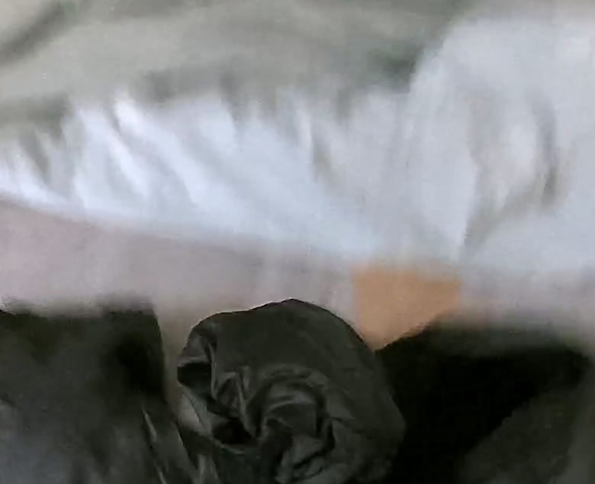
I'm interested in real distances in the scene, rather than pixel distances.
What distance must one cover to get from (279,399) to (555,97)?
0.375 m

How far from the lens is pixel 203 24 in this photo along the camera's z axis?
38.3 cm

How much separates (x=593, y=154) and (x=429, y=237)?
18.8cm

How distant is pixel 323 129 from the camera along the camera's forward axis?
29.6 centimetres

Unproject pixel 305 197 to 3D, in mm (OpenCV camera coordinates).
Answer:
(5, -28, 296)

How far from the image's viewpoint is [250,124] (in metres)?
0.299

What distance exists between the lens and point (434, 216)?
0.997 ft

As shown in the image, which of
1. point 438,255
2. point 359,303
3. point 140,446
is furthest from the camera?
point 438,255

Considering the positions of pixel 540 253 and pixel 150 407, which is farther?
pixel 540 253

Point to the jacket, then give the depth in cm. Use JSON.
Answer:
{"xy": [289, 401], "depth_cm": 10.3}

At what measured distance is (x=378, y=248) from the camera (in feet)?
0.988

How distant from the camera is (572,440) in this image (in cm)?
12.0

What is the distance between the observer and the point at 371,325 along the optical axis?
0.839 feet

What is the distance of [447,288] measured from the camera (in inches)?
11.25

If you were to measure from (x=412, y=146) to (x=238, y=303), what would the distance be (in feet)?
0.494

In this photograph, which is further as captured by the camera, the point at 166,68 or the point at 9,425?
the point at 166,68

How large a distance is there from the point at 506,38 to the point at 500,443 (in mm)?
372

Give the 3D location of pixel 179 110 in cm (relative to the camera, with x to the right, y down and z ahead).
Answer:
(-8.1, -9.3, 31.1)
